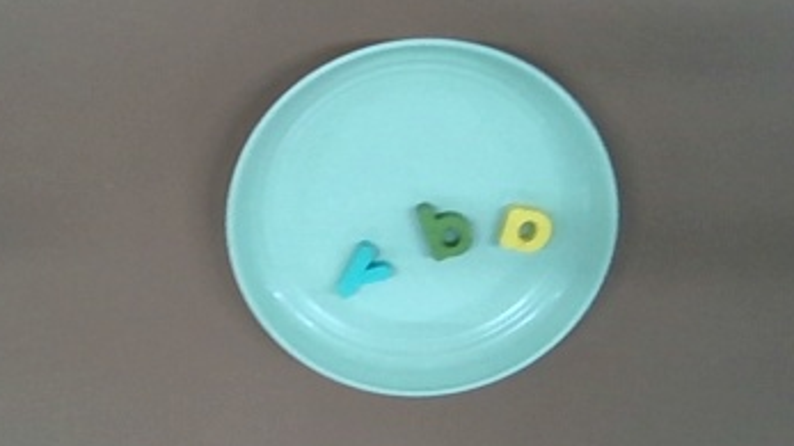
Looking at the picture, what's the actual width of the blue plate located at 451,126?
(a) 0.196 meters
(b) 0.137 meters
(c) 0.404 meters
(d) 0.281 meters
(a) 0.196 meters
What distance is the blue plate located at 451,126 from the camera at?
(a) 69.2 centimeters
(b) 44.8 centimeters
(b) 44.8 centimeters
